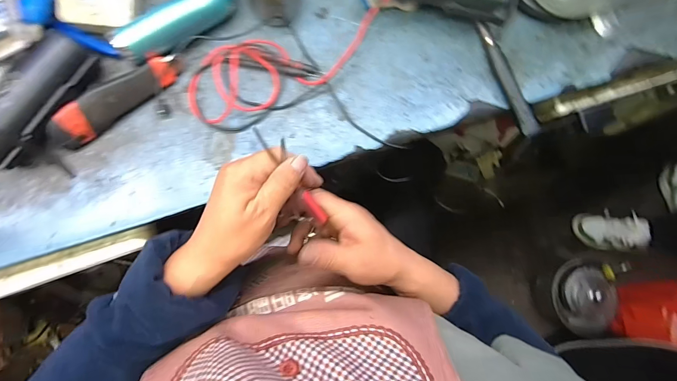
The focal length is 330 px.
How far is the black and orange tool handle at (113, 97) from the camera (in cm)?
37.0
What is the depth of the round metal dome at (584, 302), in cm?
106.1
